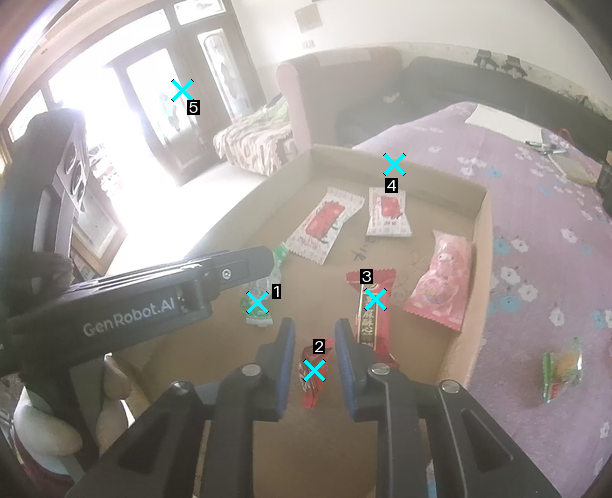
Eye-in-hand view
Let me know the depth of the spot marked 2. Approximately 0.127 meters
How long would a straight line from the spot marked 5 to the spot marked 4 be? Approximately 2.996 meters
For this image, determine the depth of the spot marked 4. Approximately 0.214 meters
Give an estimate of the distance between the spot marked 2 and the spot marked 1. Approximately 0.060 meters
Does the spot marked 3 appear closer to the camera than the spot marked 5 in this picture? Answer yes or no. Yes
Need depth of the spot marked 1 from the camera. Approximately 0.157 meters
